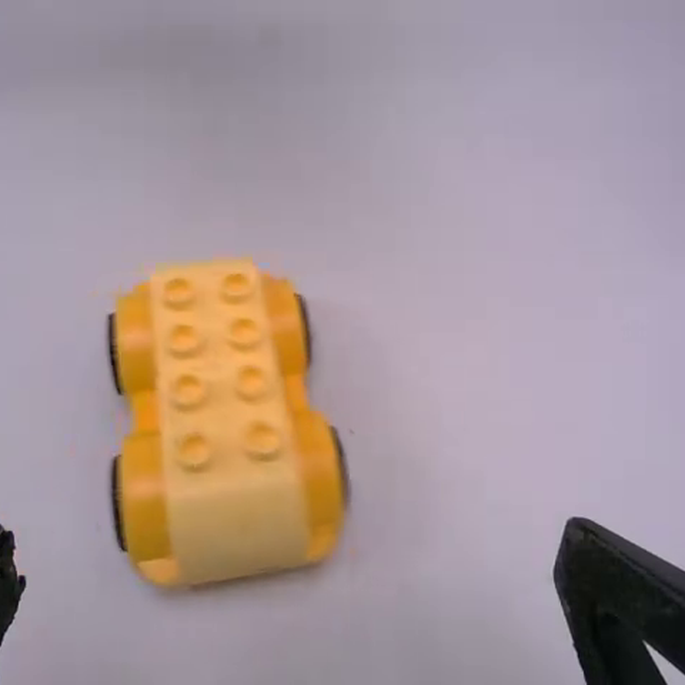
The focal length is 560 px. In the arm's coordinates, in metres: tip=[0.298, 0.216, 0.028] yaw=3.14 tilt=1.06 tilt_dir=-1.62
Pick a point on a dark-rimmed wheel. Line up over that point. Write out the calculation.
Dark-rimmed wheel: at (112, 320)
Spot straight below the gripper: (268, 621)
Gap right in the picture ~ -0.051 m
Gap up in the picture ~ 0.082 m
Picture right, in the arm's axes = (cos(yaw), sin(yaw)) = (cos(3.14), sin(3.14)) = (-1.000, 0.002)
Picture up, in the arm's axes = (-sin(yaw), cos(yaw)) = (-0.002, -1.000)
Move = gap right * picture right + gap up * picture up = -0.051 * (-1.000, 0.002) + 0.082 * (-0.002, -1.000) = (0.051, -0.082) m
New position = tip + move = (0.298, 0.216) + (0.051, -0.082) = (0.349, 0.134) m
Distance to move = sqrt(0.051**2 + (-0.082)**2) = 0.097 m
Lined up before the move (within 0.02 m)? 0.097 >= 0.02, so no
